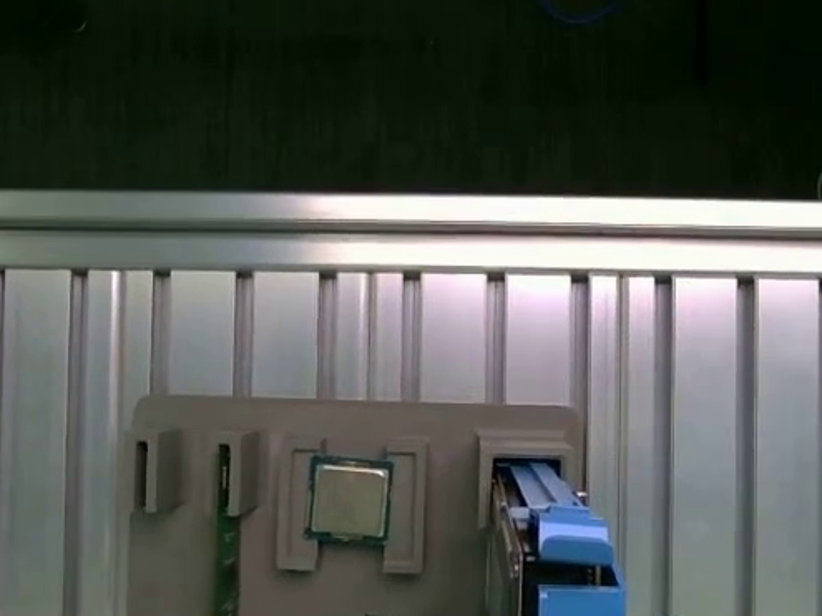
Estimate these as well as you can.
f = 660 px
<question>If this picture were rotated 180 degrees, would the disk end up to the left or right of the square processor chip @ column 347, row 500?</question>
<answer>left</answer>
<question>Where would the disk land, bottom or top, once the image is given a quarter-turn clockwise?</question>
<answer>bottom</answer>
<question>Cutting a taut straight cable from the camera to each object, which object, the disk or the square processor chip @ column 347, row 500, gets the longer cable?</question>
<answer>the square processor chip</answer>
